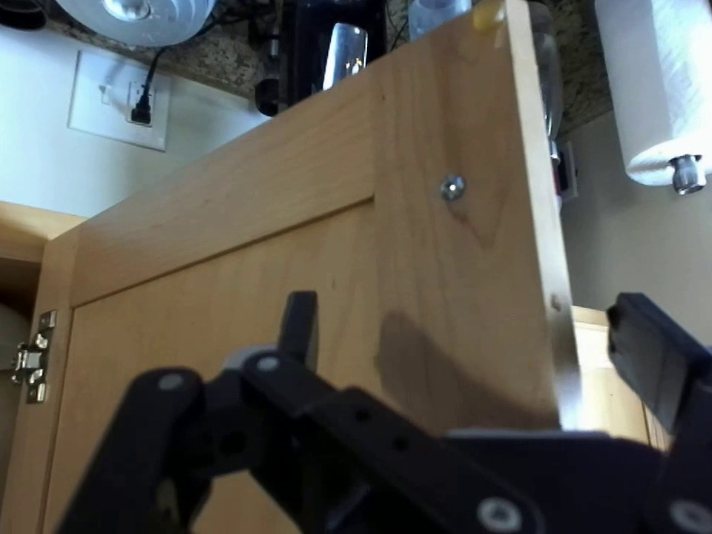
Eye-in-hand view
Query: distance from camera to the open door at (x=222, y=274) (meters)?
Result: 0.245 m
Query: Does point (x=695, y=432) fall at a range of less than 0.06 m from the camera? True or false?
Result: false
